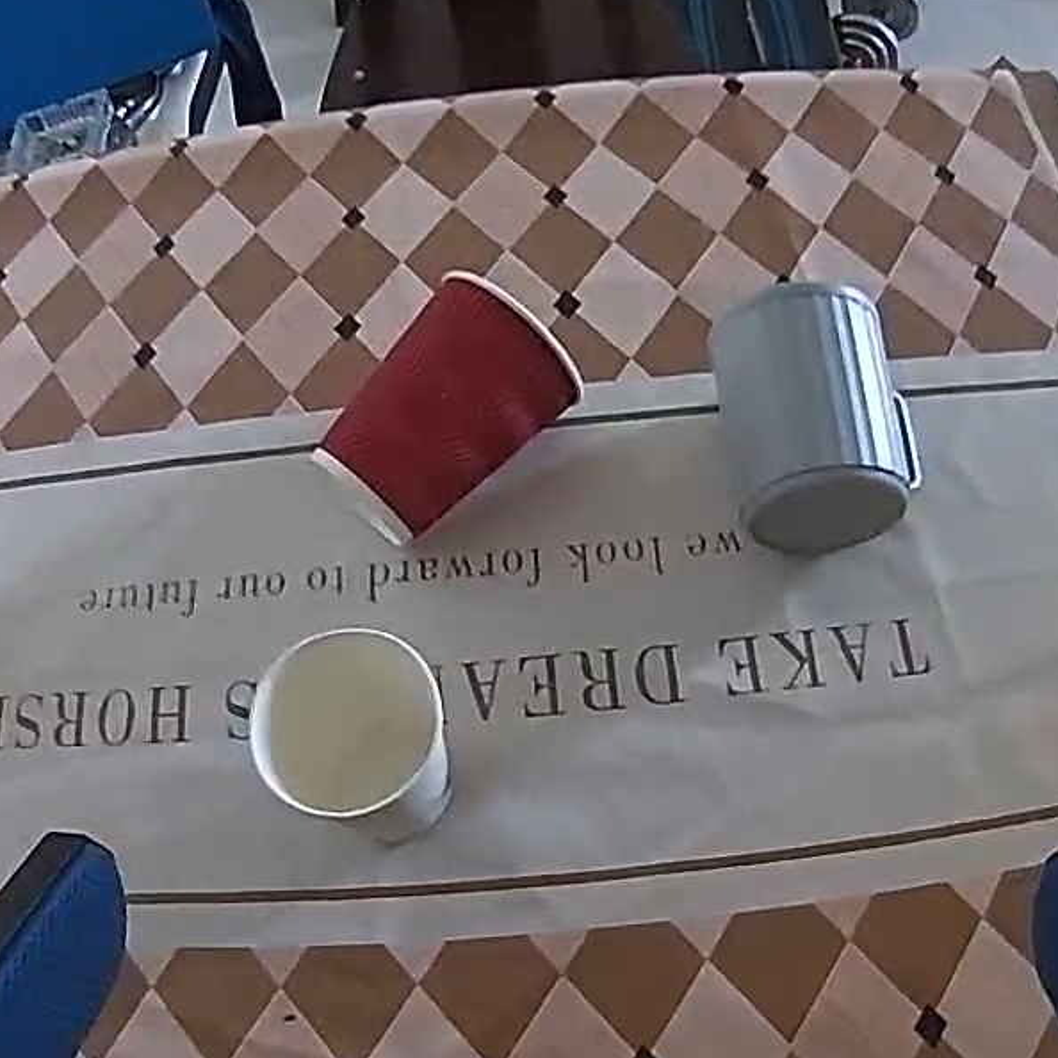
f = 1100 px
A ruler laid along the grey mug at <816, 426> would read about 124 millimeters.
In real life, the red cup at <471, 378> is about 115 millimeters long.
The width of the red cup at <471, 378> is 75 millimeters.
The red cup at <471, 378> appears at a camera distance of 492 millimeters.
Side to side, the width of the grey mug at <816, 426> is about 84 millimeters.
